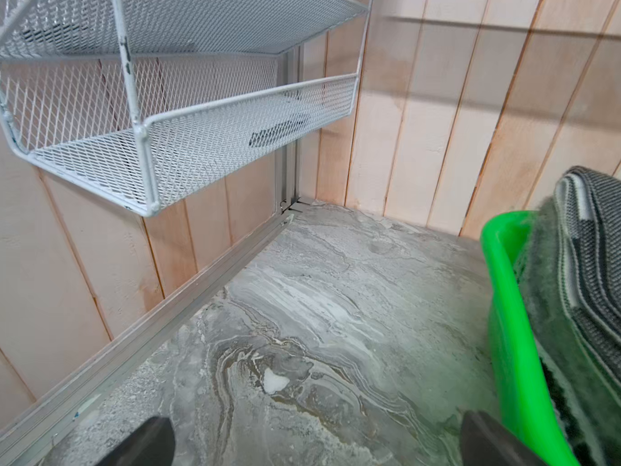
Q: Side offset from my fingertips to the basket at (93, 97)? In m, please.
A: It comes to 0.166 meters left.
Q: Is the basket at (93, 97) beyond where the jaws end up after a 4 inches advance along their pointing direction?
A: yes
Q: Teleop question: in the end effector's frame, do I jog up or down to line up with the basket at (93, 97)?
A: You'd move up.
